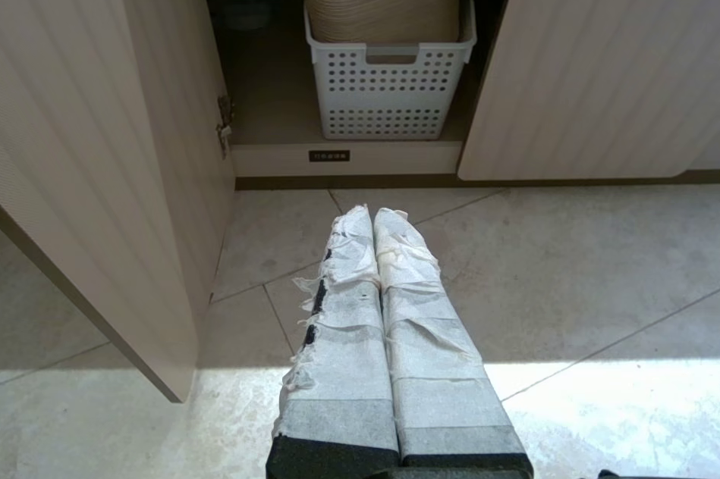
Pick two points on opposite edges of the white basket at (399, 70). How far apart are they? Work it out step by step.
Physical size ≈ 23.4 cm
Opposite edges: (316, 81), (465, 63)
Size in pixels = √((465 − 316)² + (81 − 63)²) = 150 px
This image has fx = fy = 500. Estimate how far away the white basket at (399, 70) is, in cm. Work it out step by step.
Distance from the camera = focal length × physical size / size in pixels = 500 × 23.4 / 150 = 78.0 cm
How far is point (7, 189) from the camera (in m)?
0.296
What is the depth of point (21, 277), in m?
0.847
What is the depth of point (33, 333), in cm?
78.7
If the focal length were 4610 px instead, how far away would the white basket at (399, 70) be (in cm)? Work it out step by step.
Distance from the camera = focal length × physical size / size in pixels = 4610 × 23.4 / 150 = 719.2 cm
